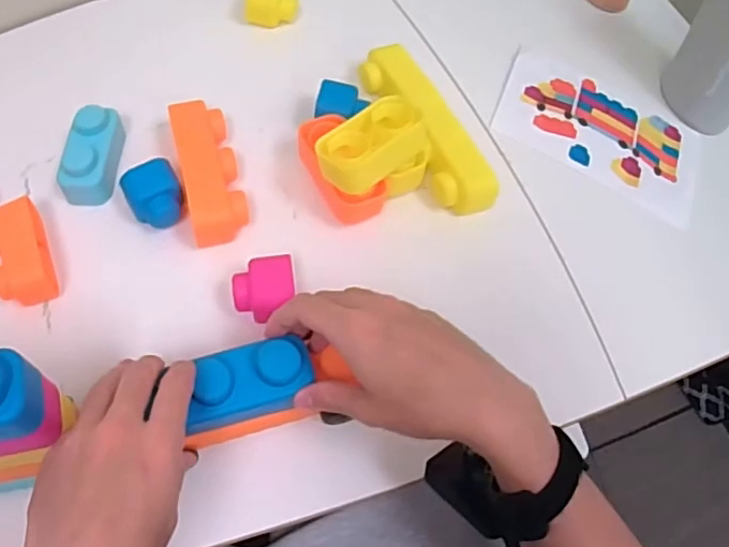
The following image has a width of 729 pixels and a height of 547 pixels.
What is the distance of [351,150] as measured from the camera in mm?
503

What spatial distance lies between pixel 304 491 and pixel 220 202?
0.741 feet

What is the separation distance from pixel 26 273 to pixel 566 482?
409 mm

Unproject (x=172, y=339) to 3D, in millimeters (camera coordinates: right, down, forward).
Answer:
(-144, 49, 479)

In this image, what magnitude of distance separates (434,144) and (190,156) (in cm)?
20.1

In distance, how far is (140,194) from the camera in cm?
50.0

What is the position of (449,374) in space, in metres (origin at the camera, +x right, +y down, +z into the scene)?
(0.047, 0.052, 0.351)

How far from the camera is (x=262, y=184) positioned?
1.830ft

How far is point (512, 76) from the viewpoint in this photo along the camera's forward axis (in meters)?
0.654

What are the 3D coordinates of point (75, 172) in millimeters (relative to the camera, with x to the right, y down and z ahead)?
(-232, -91, 505)

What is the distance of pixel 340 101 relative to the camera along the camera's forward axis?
0.561 m

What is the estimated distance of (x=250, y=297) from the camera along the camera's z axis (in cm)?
47.1

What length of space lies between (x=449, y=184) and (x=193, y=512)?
1.077ft

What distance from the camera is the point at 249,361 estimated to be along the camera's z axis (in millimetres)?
408

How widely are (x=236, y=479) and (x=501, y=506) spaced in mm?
190

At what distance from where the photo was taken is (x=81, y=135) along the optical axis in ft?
1.705

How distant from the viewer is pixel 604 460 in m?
1.233

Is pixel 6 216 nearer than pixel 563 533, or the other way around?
pixel 563 533

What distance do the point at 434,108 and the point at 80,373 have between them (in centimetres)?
37.0
